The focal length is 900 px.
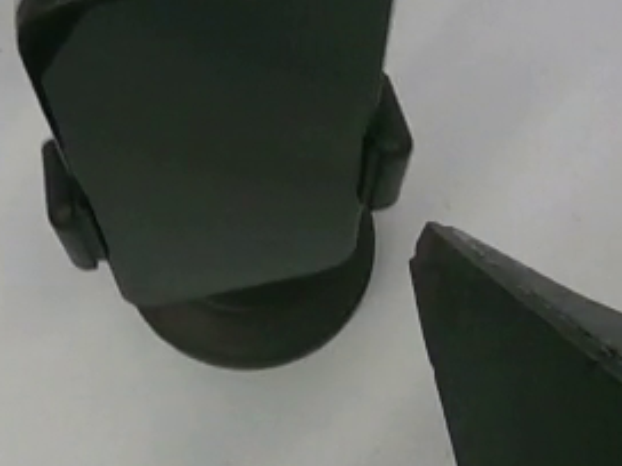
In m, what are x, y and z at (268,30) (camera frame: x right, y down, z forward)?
(-0.008, -0.040, 0.175)

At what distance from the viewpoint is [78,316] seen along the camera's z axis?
39.0cm

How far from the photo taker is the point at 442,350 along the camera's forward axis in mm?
145

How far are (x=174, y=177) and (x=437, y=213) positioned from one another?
0.686ft

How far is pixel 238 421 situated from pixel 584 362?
29.3cm

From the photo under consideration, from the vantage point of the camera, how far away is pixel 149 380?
38.3 cm

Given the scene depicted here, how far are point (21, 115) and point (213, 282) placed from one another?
0.194 metres

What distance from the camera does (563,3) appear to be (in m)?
0.440

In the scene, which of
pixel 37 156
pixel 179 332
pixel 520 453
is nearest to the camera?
pixel 520 453

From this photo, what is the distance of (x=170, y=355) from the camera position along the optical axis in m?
0.386

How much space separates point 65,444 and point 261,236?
0.567 feet

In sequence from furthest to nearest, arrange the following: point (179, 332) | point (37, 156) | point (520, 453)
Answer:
point (37, 156) > point (179, 332) > point (520, 453)

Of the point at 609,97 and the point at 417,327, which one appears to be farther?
the point at 609,97

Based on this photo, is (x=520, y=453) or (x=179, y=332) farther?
(x=179, y=332)

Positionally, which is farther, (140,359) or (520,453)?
(140,359)

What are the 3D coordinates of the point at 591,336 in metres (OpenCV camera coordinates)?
(0.029, 0.011, 0.103)

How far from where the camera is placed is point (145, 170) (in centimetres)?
21.2

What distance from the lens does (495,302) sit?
0.122 metres

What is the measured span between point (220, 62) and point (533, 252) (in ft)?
0.824

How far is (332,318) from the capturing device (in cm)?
38.6

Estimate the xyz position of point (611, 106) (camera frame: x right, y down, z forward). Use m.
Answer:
(0.133, -0.058, 0.423)

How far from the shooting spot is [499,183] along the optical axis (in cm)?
41.2

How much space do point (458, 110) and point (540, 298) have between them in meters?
0.315
